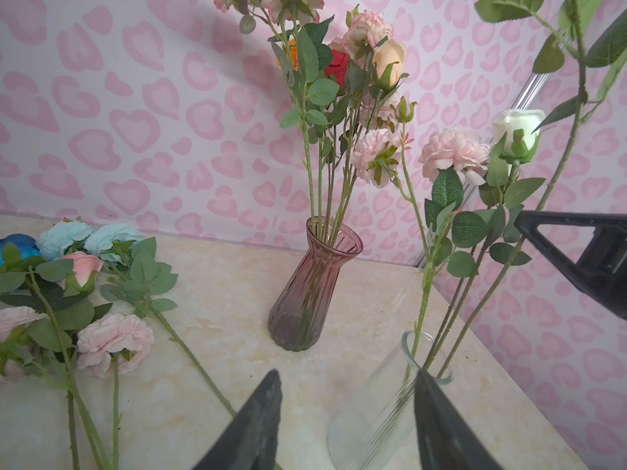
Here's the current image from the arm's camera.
<question>If the gripper's lateral error is its position minus the ribbed mauve vase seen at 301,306's, with leftward positive in the camera view, is that error positive or negative?</question>
<answer>negative</answer>
<question>Does moving the pink rose seen at 118,331 rightward, as the camera sees it, eat into the gap between it and the ribbed mauve vase?</question>
<answer>yes</answer>
<question>If you push the pink rose seen at 118,331 toward the centre of the photo, on which side of it are you, left or right?</question>
<answer>left</answer>
